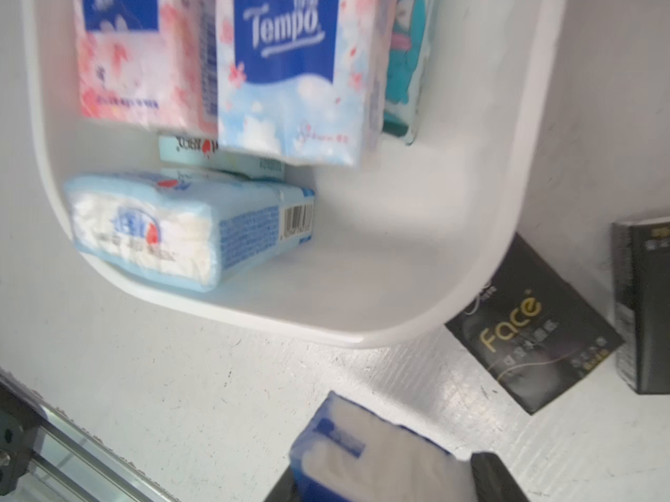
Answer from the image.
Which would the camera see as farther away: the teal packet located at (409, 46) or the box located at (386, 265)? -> The box
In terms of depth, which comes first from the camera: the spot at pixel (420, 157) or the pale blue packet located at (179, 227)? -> The pale blue packet located at (179, 227)
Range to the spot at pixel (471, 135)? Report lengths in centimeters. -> About 14.2 cm
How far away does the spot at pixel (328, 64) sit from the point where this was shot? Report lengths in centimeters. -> About 10.1 cm
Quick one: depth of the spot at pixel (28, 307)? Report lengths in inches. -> About 9.4 in
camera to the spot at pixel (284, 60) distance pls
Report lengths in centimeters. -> About 10.4 cm
